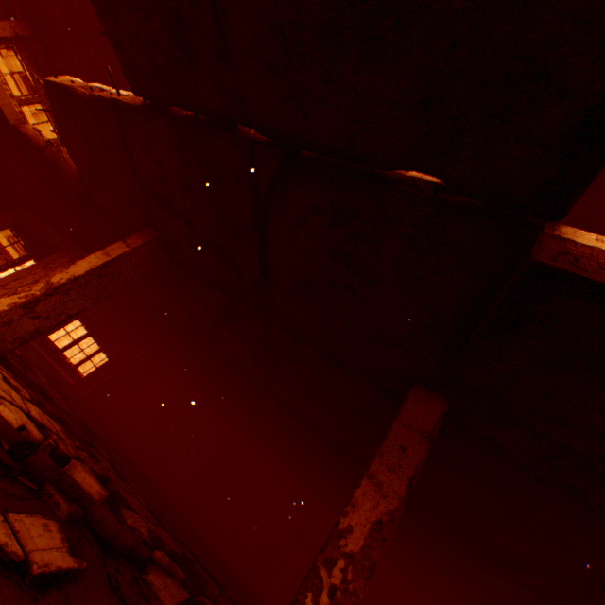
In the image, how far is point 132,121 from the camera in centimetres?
382

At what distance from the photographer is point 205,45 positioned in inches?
94.3

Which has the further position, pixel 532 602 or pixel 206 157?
pixel 532 602

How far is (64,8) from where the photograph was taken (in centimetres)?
805

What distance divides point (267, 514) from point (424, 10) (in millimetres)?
10774

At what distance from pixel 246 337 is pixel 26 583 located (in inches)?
155

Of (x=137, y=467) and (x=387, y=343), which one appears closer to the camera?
(x=387, y=343)

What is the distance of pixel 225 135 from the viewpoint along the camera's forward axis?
2998 mm

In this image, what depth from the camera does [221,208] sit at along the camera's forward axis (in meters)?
3.69

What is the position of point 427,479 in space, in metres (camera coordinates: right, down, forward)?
(1.88, 2.66, 4.54)

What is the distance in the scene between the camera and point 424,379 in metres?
3.32

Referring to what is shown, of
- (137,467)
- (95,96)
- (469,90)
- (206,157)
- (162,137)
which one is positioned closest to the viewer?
(469,90)

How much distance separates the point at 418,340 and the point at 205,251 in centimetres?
331

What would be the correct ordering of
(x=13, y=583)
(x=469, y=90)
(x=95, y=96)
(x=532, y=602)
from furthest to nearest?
(x=532, y=602) > (x=95, y=96) > (x=13, y=583) > (x=469, y=90)

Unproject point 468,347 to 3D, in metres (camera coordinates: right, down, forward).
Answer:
(1.30, 0.35, 2.37)

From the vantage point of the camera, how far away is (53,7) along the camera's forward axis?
8.32 m

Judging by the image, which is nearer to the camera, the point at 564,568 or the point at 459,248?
the point at 459,248

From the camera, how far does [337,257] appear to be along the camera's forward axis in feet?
10.2

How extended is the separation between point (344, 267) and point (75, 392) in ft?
36.3

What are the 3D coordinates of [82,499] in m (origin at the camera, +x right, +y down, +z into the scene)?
(-2.16, 1.94, 2.98)

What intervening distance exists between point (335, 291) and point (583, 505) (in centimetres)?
320

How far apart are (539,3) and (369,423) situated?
14.8 feet

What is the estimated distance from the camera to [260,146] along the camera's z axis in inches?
111
